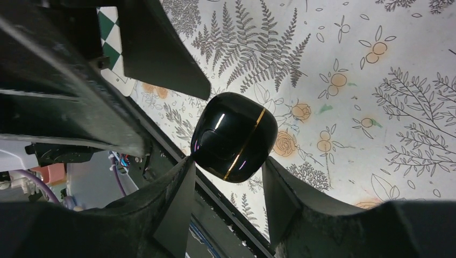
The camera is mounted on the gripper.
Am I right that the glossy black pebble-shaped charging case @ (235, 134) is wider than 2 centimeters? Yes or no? yes
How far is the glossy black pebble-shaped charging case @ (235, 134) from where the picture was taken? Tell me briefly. The camera sees the glossy black pebble-shaped charging case @ (235, 134) at a depth of 124 millimeters.
